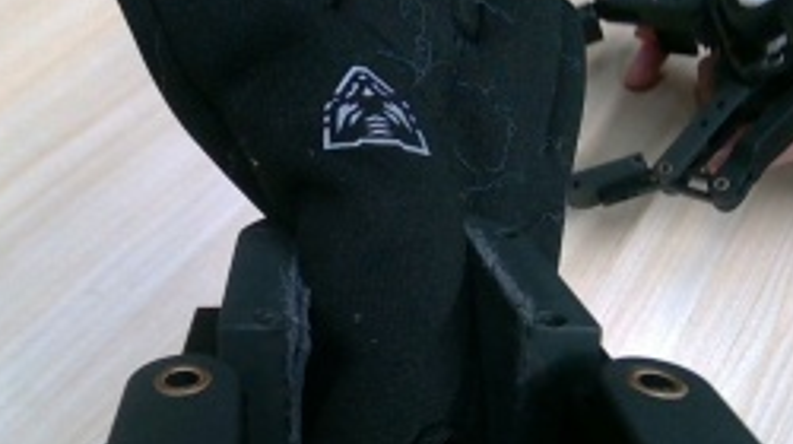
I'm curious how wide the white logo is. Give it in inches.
0.5
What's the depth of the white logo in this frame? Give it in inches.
3.7
